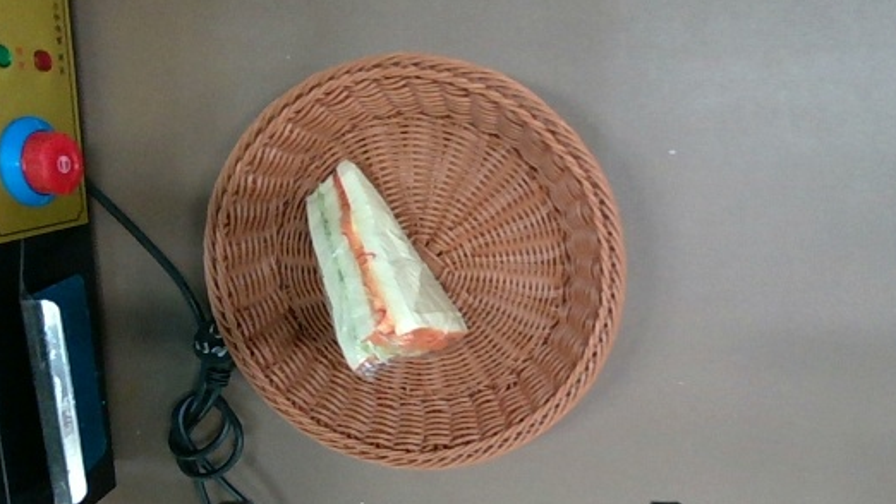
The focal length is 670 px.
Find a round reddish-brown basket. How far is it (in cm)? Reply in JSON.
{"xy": [520, 208], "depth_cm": 48.2}
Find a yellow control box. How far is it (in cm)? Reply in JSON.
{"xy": [23, 71], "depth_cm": 41.7}
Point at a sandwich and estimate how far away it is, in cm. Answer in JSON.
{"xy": [373, 273], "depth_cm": 41.3}
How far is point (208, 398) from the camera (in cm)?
53.4
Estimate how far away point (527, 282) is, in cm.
49.8
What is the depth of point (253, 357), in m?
0.485
